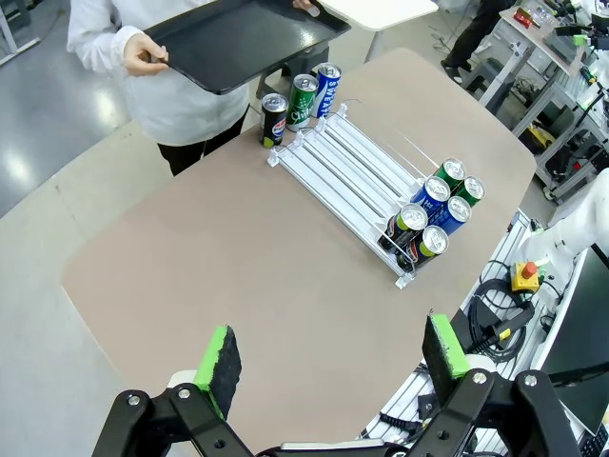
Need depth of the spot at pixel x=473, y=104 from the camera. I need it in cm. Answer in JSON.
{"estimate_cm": 94.9}

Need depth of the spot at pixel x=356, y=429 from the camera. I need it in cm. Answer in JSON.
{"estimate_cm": 54.3}

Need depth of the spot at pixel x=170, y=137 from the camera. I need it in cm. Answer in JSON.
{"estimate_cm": 79.8}

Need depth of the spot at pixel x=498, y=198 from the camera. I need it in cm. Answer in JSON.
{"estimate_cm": 80.8}

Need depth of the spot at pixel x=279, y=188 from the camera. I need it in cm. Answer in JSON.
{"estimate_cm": 69.3}

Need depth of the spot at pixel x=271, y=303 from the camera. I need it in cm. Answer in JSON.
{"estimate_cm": 60.3}

